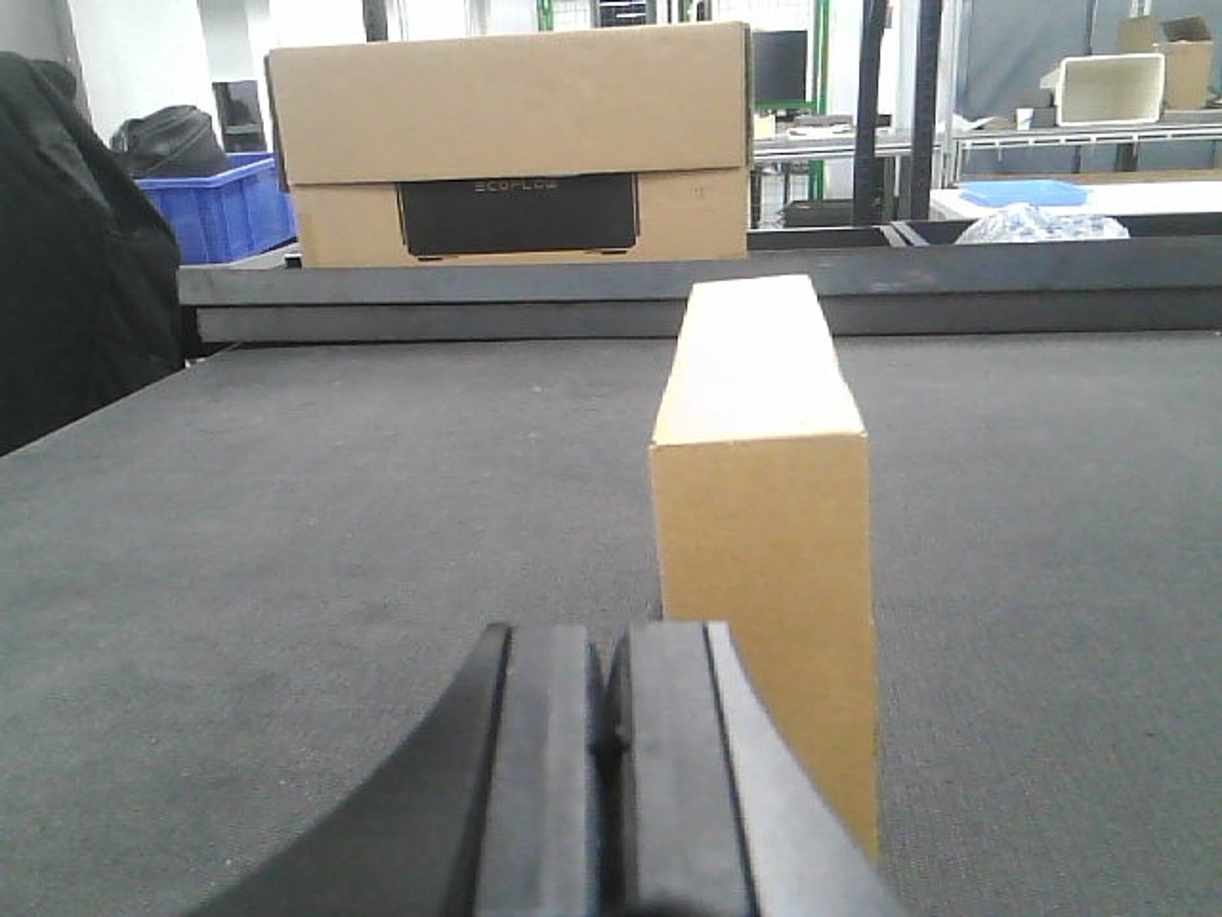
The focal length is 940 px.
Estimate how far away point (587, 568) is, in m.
0.495
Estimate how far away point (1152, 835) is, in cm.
30.2
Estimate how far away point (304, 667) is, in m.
0.426
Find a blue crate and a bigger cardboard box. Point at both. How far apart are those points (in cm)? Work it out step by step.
Blue crate: pixel (207, 207), depth ≈ 164.3 cm
Bigger cardboard box: pixel (508, 144), depth ≈ 93.8 cm
Offset in the image plane ≈ 59.2 cm
Depth offset = 164.3 − 93.8 = 70.5 cm
Straight-line distance = √(offset in the image plane² + depth offset²) = √(59.2² + 70.5²) = 92.1 cm
